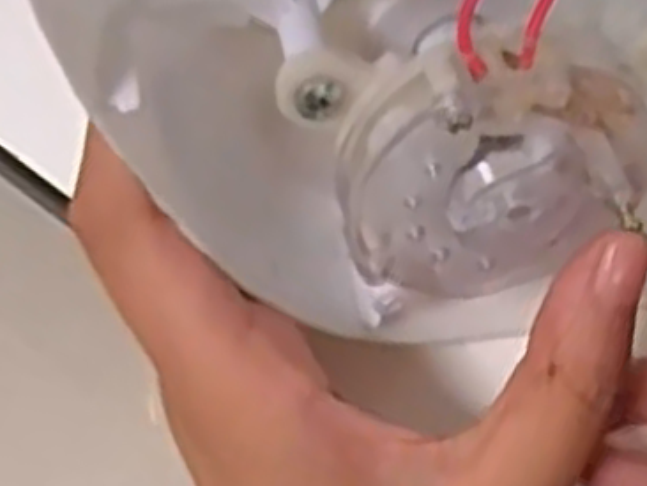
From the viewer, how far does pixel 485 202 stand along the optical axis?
0.623 feet

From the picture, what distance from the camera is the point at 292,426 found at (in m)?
0.20

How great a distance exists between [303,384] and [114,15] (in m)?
0.06

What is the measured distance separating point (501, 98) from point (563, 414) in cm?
5.4

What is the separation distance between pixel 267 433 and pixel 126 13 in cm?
6.9

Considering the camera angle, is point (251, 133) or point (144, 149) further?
point (251, 133)

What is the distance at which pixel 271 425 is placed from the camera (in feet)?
0.66

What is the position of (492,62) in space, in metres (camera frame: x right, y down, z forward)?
(0.024, -0.026, 0.179)

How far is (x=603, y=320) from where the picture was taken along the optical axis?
19.7 cm

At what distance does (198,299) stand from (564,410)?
6.1 centimetres

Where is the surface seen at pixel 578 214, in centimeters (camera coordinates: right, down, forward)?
(4.2, -0.5, 20.2)

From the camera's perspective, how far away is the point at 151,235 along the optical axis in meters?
0.20

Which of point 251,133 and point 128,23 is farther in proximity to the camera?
point 251,133

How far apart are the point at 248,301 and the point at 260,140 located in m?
0.03

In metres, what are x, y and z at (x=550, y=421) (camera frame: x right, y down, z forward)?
(0.037, 0.029, 0.199)

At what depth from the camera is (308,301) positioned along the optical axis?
229 millimetres

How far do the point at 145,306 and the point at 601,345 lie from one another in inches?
2.86

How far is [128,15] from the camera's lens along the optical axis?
0.606 ft

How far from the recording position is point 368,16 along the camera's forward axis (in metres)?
0.20

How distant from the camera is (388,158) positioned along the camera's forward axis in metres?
0.18
